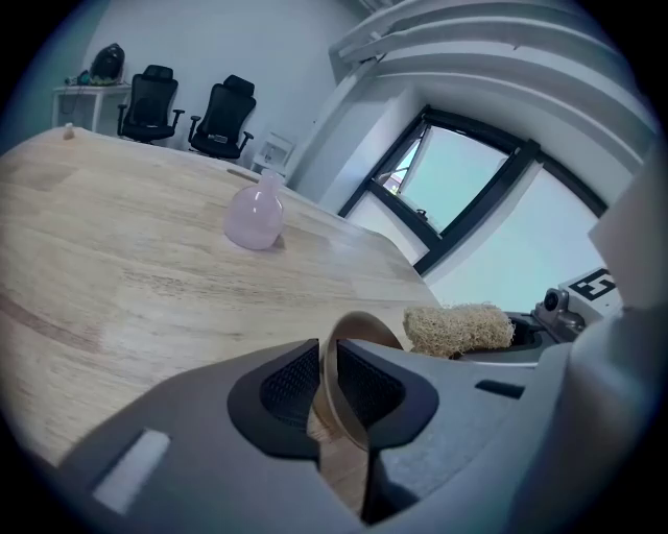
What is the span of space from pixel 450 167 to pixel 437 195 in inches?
9.75

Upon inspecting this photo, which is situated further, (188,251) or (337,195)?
(337,195)

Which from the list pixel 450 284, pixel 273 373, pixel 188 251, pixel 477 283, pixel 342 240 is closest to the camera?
pixel 273 373

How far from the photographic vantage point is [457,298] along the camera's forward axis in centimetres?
75.7

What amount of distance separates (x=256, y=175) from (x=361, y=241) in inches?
13.89

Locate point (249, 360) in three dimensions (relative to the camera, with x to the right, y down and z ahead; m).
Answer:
(-0.045, 0.052, 0.071)

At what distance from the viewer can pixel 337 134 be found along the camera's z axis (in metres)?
1.391

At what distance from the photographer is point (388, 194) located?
1172 mm

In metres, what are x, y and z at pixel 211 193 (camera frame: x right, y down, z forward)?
(-0.203, -0.118, 0.212)

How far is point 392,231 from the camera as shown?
1143mm

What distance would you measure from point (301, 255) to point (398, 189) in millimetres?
1561

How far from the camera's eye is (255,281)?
0.164 meters

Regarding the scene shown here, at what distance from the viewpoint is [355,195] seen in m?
1.429

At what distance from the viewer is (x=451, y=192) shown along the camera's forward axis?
94.7cm

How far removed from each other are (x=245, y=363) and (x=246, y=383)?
0.018 metres

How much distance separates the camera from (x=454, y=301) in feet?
2.517

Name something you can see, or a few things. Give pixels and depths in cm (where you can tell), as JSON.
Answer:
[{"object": "pink vase", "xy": [256, 218], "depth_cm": 17.4}, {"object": "thin bowl wall", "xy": [332, 389]}, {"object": "scrubber", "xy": [457, 329], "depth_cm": 9.2}]

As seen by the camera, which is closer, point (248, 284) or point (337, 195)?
point (248, 284)
